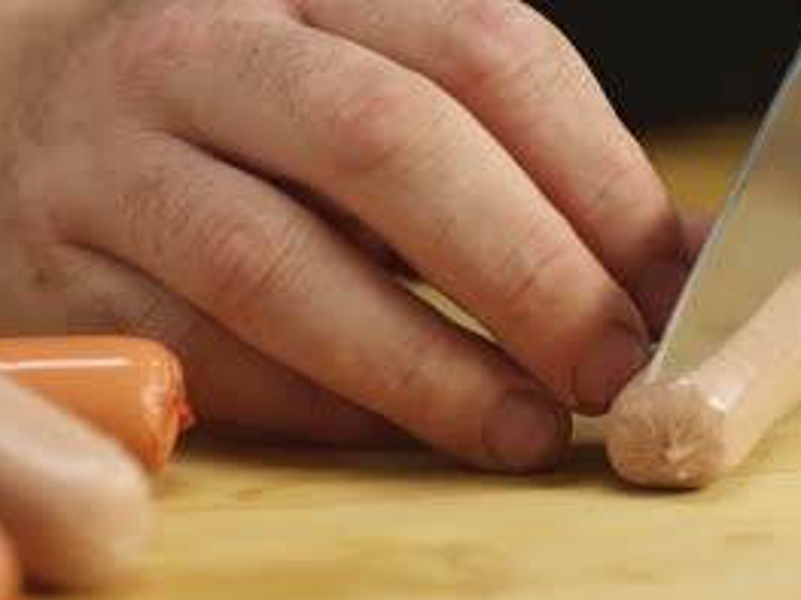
1. The cut end of sausage at (668, 437) is less than 90cm from camera, true? (Y/N)
Y.
2. What's the range from the camera to the sausage at (765, 367) (centimeters)? Roughly is fine. Use a full sentence.
The sausage at (765, 367) appears at a camera distance of 70cm.
3. I'd like the distance from the camera to the orange sausage at (102, 385). Measure in centimeters. Roughly is fine. Use a full sentence.
From where the picture was taken, the orange sausage at (102, 385) is about 64cm away.
4. How far is pixel (373, 418) from me, looking through this camera (centimeters)? Roughly is fine. Use a full sentence.
The distance from the camera to pixel (373, 418) is 71cm.
